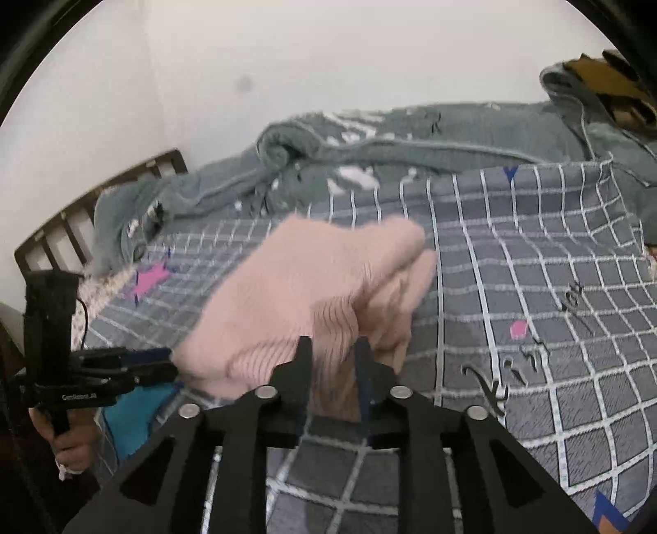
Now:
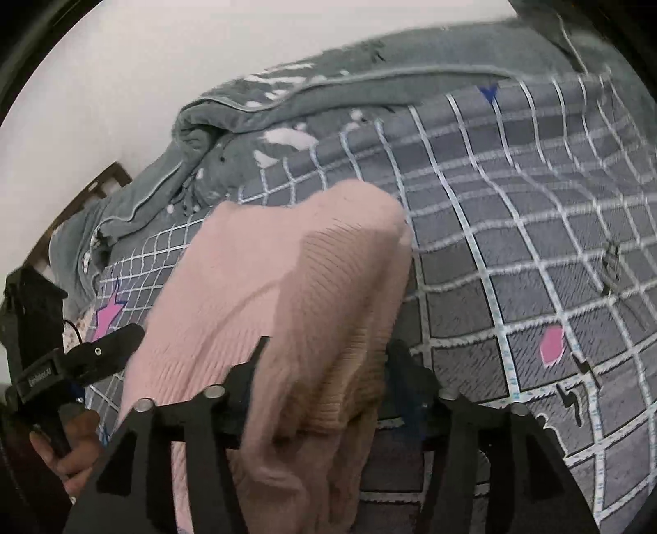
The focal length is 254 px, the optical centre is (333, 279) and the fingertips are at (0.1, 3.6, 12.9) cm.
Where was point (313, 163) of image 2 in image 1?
[374, 201]
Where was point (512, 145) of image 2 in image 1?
[520, 213]
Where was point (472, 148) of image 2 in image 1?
[491, 212]
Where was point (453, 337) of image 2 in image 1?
[457, 314]
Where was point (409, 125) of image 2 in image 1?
[449, 188]
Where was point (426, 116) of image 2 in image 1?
[462, 184]
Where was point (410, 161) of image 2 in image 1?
[445, 214]
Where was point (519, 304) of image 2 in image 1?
[500, 305]
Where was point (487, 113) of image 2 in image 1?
[505, 188]
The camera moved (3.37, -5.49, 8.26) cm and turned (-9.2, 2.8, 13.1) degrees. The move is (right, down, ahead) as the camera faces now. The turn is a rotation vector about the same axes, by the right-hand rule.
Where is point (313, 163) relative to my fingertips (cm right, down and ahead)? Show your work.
In image 1: (374, 201)
Lens distortion: too large to triangulate
Depth by eye ≈ 28.2 cm
Right of the camera ≈ -2.4 cm
Down from the camera ≈ -14.0 cm
Offset = (right, down, depth) - fingertips = (-2.4, -14.0, 28.2) - (0.1, 3.6, 12.9) = (-2.5, -17.6, 15.3) cm
Between the fingers? no
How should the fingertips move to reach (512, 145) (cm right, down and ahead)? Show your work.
In image 1: (520, 213)
Lens distortion: large, but it has little effect on this depth
Without the rotation = (520, 213) rotated by (9.2, -2.8, -13.1) degrees = (489, 129)
Parallax in x = 489 - 512 = -23 px
Pixels from centre = 489 - 333 = 156 px
Depth = (focal length × move right - pixels from centre × move ahead) / parallax = (254 × 3.37 - 156 × 8.26) / (-23) = (855.98 - 1288.56) / (-23) = -432.58 / (-23) = 18.8 cm
Right of the camera ≈ 18.7 cm
Down from the camera ≈ -14.0 cm
Offset = (right, down, depth) - fingertips = (18.7, -14.0, 18.8) - (0.1, 3.6, 12.9) = (18.6, -17.6, 5.9) cm
Between the fingers? no
